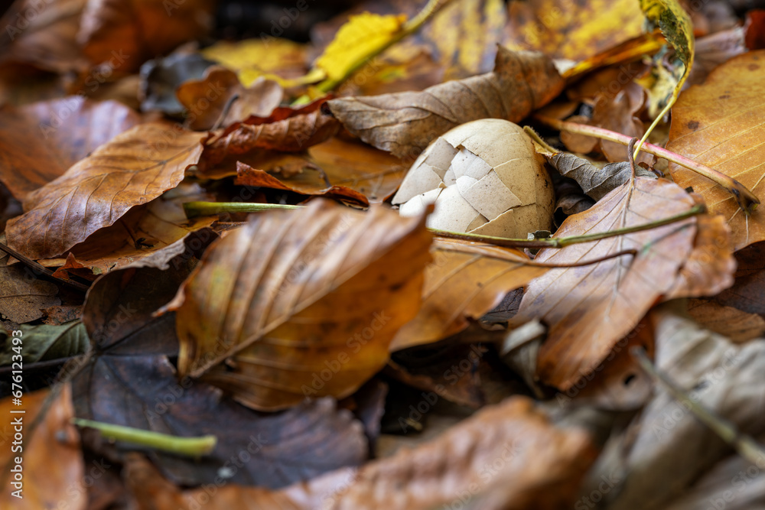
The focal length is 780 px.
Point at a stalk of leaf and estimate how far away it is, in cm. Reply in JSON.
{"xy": [463, 236], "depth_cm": 15.0}
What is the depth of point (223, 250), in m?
0.130
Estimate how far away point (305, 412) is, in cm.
12.6
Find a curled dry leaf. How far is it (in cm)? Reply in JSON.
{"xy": [301, 301], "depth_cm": 12.6}
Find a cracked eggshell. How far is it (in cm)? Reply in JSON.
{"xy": [481, 181], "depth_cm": 15.9}
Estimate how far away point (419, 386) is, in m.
0.132
